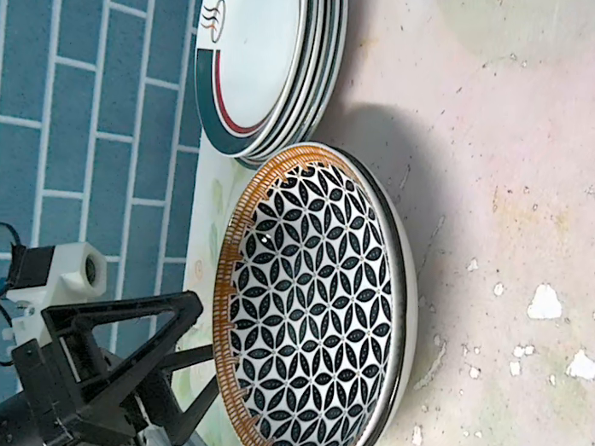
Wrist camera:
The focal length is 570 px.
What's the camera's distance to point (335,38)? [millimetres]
roughly 404 millimetres

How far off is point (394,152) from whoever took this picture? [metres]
roughly 0.388 metres

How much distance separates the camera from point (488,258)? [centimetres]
roughly 30.7 centimetres

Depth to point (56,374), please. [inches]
roughly 14.0 inches

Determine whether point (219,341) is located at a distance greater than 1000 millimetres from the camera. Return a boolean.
false

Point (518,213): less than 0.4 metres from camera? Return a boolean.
true

